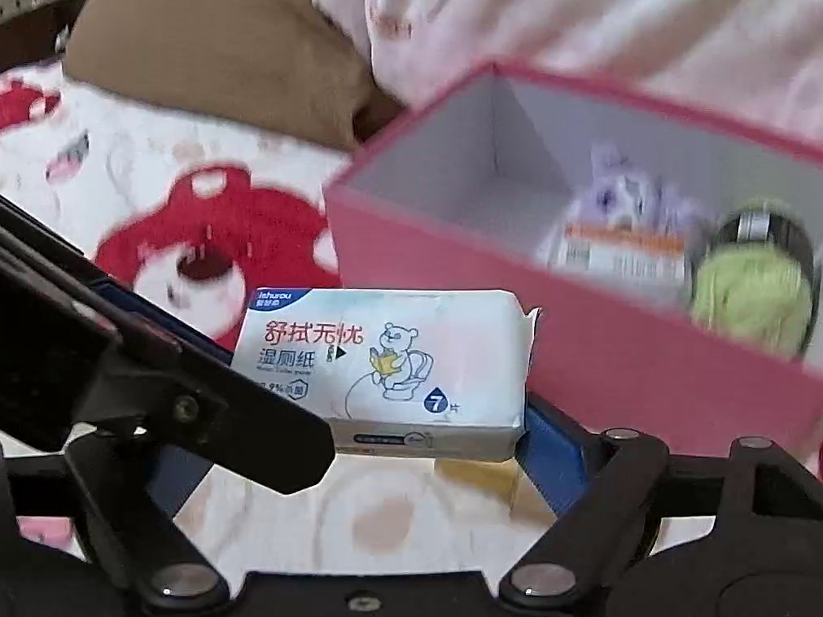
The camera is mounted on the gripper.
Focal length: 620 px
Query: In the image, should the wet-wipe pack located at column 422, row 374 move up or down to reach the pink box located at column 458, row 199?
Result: up
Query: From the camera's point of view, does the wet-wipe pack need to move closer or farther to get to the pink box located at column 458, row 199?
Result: farther
